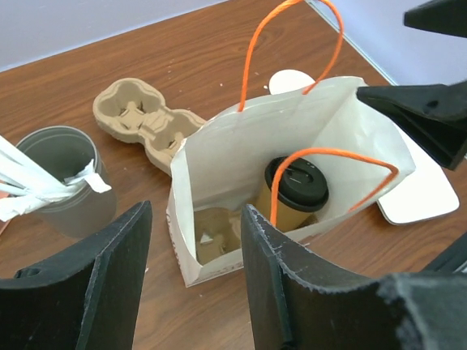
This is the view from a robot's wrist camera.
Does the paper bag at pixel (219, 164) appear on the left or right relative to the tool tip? Right
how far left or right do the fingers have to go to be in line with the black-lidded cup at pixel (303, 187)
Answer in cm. 12.5 cm to the right
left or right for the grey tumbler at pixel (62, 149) Left
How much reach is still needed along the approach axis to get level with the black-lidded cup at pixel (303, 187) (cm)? 15.9 cm
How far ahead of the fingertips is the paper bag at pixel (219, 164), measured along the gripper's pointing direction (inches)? 6.7 in
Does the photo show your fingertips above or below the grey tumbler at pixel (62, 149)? Below
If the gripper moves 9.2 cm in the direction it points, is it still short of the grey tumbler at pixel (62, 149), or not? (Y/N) Y
